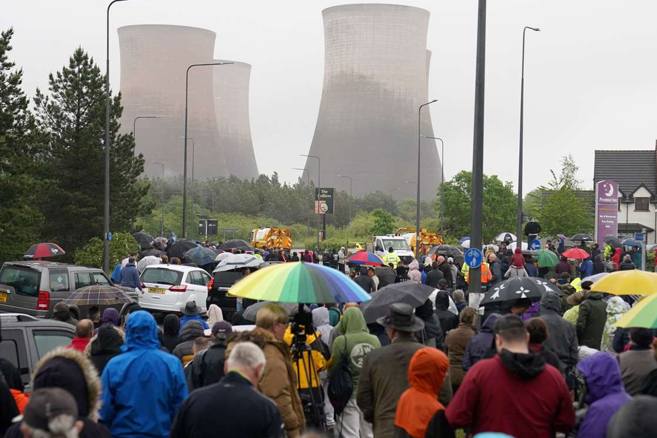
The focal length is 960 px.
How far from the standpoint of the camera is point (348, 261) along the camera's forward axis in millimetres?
24290

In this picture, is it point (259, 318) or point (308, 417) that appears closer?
point (259, 318)

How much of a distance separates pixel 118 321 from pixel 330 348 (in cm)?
314

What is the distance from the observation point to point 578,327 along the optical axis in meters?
10.0

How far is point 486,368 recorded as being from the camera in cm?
481

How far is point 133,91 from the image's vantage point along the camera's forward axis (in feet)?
222

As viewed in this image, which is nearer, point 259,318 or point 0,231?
point 259,318

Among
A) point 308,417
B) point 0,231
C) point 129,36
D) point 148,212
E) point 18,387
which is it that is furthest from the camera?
point 129,36

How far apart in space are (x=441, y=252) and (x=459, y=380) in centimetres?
2268

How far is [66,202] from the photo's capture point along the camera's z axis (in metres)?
39.5

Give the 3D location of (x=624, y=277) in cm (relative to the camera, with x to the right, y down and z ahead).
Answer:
(305, 60, 974)

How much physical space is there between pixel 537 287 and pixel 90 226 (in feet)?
108

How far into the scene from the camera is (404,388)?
580 centimetres

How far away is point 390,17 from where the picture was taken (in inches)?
2674

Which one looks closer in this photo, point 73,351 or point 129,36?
point 73,351

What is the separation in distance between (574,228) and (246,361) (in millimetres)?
45378

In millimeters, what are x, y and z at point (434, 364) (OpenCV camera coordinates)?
(580, 797, 5212)

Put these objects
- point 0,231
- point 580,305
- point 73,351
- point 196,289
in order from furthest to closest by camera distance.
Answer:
point 0,231
point 196,289
point 580,305
point 73,351

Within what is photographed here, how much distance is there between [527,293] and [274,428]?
17.2 feet

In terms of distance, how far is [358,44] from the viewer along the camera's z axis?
69022mm

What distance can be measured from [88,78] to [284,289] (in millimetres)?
36529

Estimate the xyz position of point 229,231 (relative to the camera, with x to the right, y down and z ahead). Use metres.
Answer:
(-7.46, 0.92, 72.88)

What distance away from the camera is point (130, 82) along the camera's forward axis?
223ft
